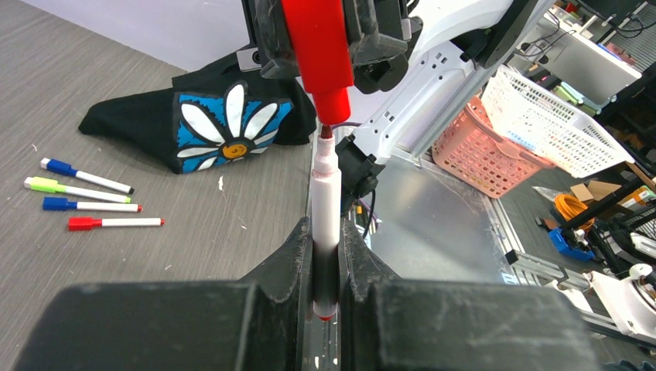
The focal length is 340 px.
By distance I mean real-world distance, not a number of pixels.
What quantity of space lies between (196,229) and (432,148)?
69.7cm

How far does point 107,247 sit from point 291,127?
1.206 feet

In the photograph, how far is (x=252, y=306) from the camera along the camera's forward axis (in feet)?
0.14

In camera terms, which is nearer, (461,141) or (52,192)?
(52,192)

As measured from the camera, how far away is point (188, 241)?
0.46m

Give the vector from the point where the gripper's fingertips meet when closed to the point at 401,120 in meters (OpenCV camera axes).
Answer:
(0.109, -0.116, 0.338)

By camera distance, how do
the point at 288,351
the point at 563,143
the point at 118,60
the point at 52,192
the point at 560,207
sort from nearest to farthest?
the point at 288,351
the point at 52,192
the point at 118,60
the point at 563,143
the point at 560,207

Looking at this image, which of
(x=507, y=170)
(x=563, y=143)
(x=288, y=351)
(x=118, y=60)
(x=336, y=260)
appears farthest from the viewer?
(x=507, y=170)

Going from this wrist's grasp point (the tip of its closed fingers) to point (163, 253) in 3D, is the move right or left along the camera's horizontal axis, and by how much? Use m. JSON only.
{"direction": "left", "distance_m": 0.210}

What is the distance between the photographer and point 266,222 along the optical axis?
538 millimetres

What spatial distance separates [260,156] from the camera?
2.092ft

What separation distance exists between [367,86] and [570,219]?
3685mm

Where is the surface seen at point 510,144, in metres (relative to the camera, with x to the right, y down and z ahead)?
(0.447, -0.105, 0.814)

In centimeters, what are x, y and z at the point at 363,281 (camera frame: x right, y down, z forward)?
(0.9, 2.2, 7.9)

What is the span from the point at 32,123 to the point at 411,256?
2.110 feet

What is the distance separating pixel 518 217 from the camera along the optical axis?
9.392ft

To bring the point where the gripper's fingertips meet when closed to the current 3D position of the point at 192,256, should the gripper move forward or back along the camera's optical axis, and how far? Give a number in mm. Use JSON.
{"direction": "forward", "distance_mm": 295}

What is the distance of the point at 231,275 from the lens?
1.481ft

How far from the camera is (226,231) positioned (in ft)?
1.62

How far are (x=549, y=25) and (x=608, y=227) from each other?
3.31 metres

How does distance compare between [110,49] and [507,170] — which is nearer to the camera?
[110,49]

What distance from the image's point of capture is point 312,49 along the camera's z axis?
0.07 metres

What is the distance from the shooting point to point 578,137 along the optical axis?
76.3cm

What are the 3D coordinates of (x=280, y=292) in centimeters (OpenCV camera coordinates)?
(-1.0, 2.2, 7.0)

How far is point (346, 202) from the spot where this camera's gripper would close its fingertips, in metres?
0.42

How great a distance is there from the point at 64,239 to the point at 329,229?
41.8 centimetres
